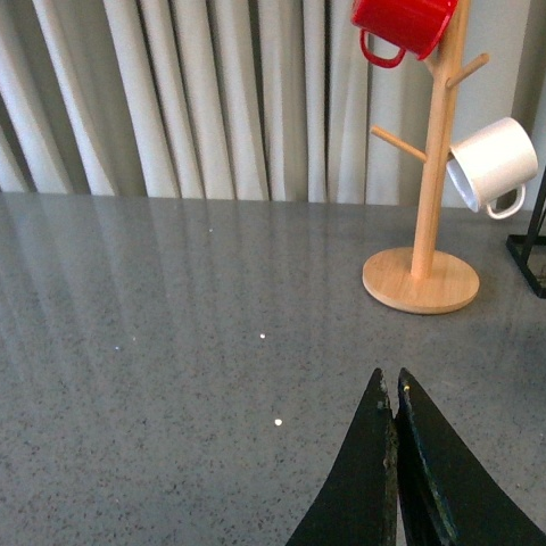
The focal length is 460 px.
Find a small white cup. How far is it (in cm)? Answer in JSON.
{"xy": [491, 165], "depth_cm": 41.4}
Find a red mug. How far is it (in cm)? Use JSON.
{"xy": [400, 25], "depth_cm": 34.9}
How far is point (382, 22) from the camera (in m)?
0.349
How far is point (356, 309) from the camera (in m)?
0.462
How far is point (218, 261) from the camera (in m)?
0.542
